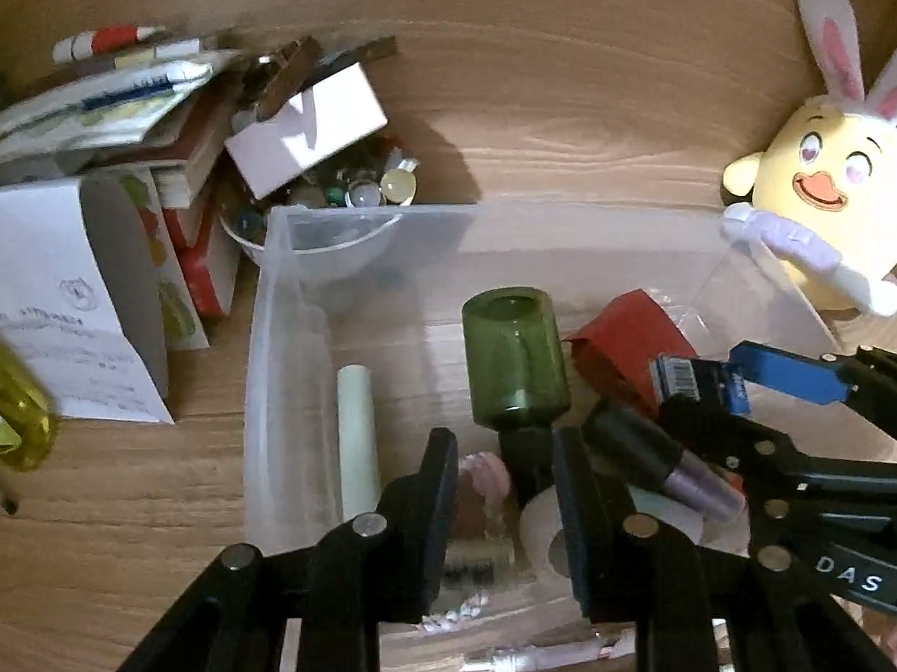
<question>Working left-to-right across the frame, which of the green cylinder at [515, 366] and the yellow bunny-eared chick plush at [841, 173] gets handled last, the green cylinder at [515, 366] or the yellow bunny-eared chick plush?</question>
<answer>the yellow bunny-eared chick plush</answer>
<question>If someone who confuses left with right were asked to point at the object on the right here, which would they point at, the yellow bunny-eared chick plush or the green cylinder at [515, 366]?</question>
<answer>the green cylinder</answer>
<question>Measuring distance in pixels from the image's bottom edge, which of the yellow bunny-eared chick plush or the green cylinder at [515, 366] is closer?</question>
<answer>the green cylinder</answer>
